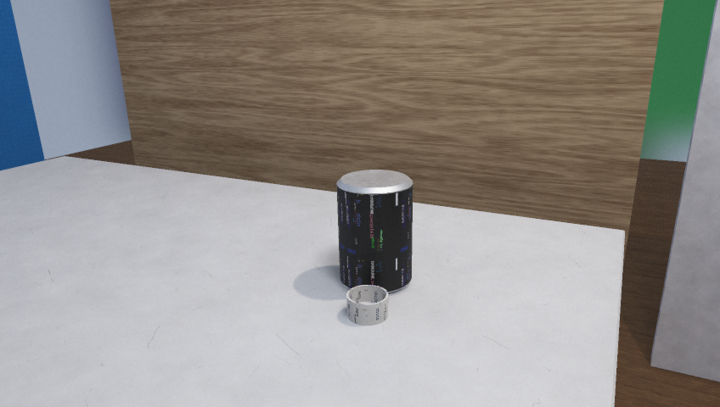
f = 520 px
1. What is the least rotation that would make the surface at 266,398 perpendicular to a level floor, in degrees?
~90 degrees
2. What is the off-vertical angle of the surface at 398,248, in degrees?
~0 degrees
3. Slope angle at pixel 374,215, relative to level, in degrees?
~90 degrees
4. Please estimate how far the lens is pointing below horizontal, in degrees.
~18 degrees
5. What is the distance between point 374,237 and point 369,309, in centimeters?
~7 cm
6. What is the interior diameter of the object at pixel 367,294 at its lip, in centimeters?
~3 cm
